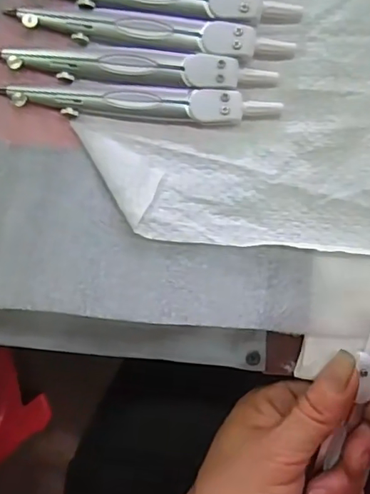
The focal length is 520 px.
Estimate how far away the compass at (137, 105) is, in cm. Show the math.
Opposite edges: (10, 100), (283, 109)
True span ≈ 12.5 cm
Span in the image = √((283 − 10)² + (109 − 100)²) = 273 px
Distance = focal length × true span / span in the image = 520 × 12.5 / 273 = 23.8 cm
